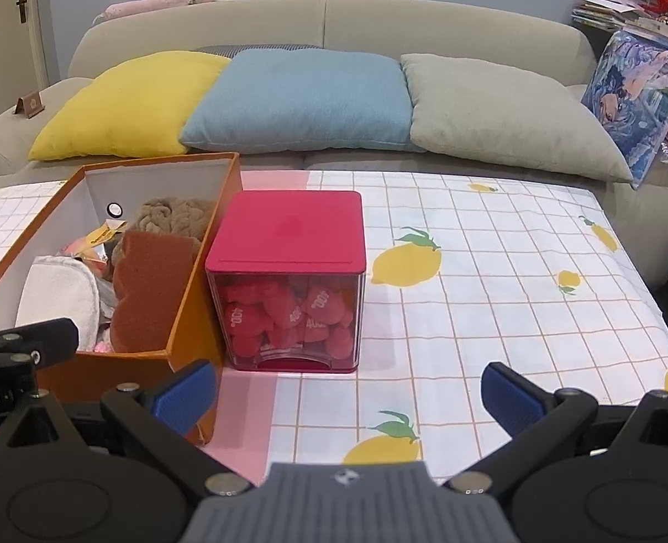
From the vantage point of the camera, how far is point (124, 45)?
46.56 inches

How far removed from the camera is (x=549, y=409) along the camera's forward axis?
0.282ft

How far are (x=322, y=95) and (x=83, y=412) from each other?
703 millimetres

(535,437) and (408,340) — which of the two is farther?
(408,340)

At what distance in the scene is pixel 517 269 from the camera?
0.471 meters

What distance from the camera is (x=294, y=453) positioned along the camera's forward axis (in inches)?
11.78

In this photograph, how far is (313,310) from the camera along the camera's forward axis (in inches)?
12.62

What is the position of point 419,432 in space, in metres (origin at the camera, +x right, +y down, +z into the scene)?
(0.068, 0.130, 0.313)

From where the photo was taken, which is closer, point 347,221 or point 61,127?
point 347,221

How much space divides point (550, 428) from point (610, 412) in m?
0.022

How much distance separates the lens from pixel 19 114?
87.7 cm

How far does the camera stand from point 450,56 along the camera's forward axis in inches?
45.71

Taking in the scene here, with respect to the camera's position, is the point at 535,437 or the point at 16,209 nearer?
the point at 535,437

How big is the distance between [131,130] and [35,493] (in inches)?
30.56

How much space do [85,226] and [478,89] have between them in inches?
27.69

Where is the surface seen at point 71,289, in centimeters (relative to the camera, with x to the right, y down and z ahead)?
(-23.1, 1.6, 31.2)

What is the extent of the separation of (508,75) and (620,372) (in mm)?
716

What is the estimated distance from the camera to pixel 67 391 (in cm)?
24.8

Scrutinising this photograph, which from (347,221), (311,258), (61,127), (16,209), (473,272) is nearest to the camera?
(311,258)

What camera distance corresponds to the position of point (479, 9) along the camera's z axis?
1.138 meters

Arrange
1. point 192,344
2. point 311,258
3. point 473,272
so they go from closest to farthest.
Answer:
point 192,344, point 311,258, point 473,272

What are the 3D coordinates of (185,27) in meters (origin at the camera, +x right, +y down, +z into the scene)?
(-0.514, -0.826, 1.173)

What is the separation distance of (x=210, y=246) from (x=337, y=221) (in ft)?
0.352
